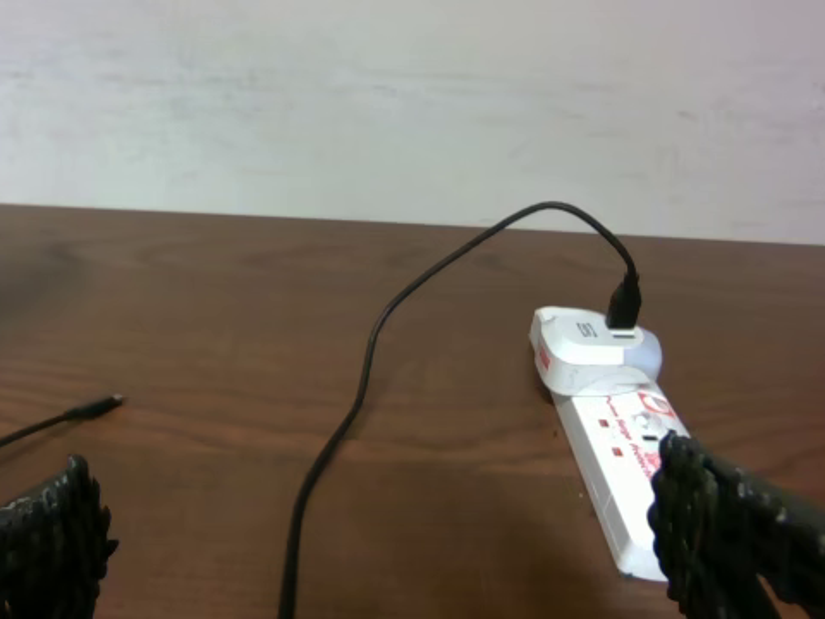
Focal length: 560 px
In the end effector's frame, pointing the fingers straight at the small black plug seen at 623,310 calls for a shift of 154 millimetres to the right and 70 millimetres down.
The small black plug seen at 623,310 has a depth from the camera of 334 millimetres.
